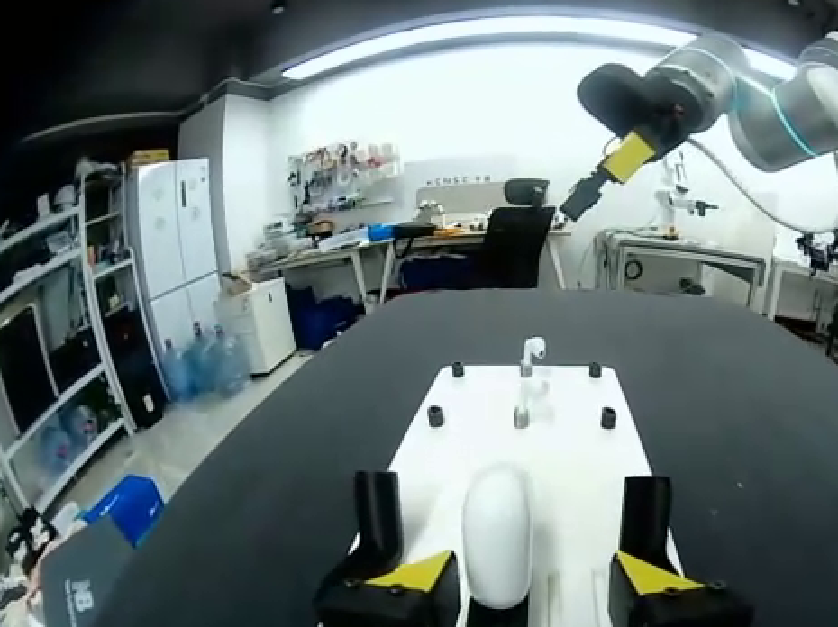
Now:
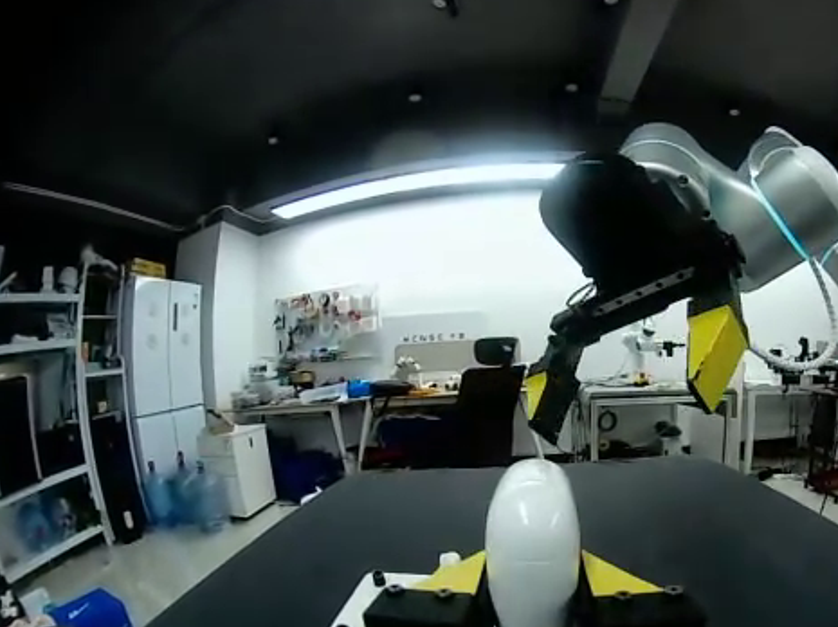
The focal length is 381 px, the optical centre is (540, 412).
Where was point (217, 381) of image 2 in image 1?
[230, 245]
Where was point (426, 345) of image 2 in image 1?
[450, 187]
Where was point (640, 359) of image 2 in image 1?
[671, 214]
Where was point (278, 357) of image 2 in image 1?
[294, 212]
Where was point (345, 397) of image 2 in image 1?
[366, 241]
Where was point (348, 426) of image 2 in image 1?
[369, 270]
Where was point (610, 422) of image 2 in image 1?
[635, 271]
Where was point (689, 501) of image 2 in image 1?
[731, 335]
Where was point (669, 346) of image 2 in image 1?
[701, 206]
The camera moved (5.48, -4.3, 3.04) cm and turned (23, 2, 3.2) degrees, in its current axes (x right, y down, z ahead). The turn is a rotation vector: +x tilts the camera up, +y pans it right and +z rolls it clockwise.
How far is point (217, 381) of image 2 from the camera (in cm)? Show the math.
In image 1: (230, 245)
Lens distortion: too large to triangulate
Depth by eye ≈ 243.8 cm
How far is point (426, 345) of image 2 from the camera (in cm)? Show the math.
In image 1: (450, 187)
Lens distortion: too large to triangulate
Depth by eye ≈ 298.4 cm
